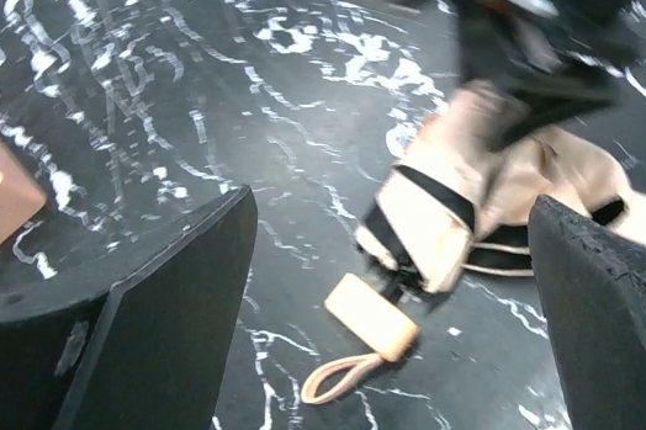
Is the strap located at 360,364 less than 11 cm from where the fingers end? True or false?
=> False.
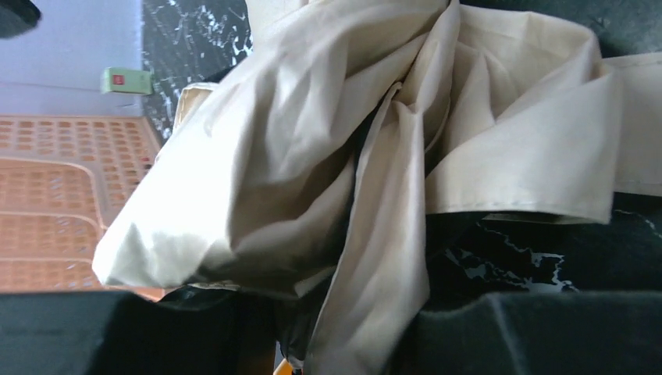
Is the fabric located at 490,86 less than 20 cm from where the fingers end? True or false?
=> True.
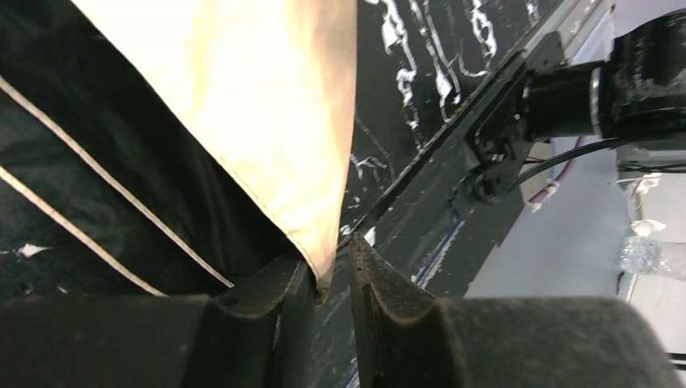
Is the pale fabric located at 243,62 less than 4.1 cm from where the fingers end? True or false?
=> False.
